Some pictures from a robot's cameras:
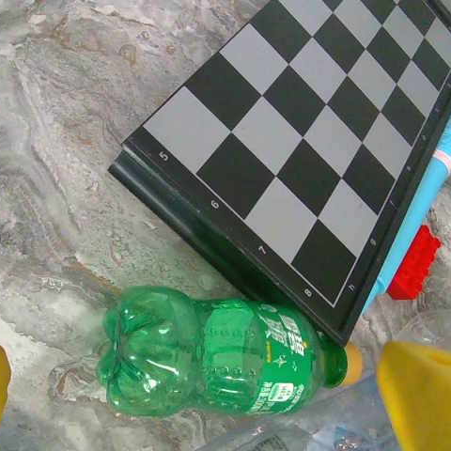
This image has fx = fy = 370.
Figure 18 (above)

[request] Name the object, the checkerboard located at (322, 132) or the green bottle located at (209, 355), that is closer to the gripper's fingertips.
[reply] The green bottle.
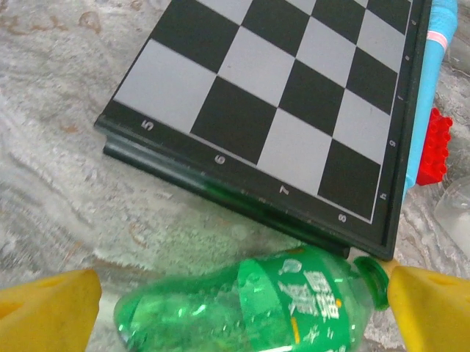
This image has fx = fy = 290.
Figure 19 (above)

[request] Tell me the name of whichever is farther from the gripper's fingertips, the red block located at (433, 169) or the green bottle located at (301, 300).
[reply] The red block.
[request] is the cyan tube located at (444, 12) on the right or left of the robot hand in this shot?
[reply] Right.
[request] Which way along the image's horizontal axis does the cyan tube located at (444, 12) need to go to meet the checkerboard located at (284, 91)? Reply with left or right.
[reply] Left.
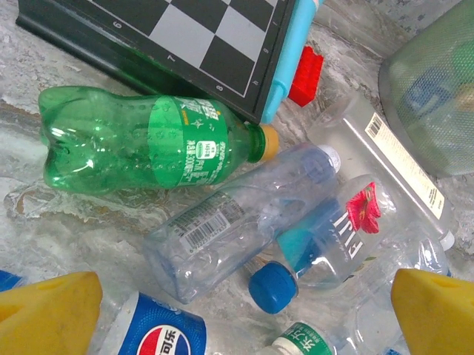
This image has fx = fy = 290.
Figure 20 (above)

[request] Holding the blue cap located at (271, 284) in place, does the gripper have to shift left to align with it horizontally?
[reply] No.
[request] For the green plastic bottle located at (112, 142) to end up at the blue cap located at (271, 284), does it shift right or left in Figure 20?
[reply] Right.
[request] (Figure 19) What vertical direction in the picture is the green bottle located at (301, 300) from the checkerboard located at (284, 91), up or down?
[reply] Down.
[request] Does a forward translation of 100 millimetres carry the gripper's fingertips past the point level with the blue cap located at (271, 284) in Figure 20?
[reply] Yes.
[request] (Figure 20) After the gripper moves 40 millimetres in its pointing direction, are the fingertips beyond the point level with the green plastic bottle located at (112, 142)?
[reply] No.
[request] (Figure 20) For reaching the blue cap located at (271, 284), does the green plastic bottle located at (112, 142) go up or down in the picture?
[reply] Down.
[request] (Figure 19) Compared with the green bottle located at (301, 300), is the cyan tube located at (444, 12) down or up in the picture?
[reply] Up.
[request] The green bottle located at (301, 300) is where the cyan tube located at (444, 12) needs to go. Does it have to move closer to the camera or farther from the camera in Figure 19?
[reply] Closer.
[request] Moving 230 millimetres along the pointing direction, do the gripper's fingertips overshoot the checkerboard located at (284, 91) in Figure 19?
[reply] Yes.
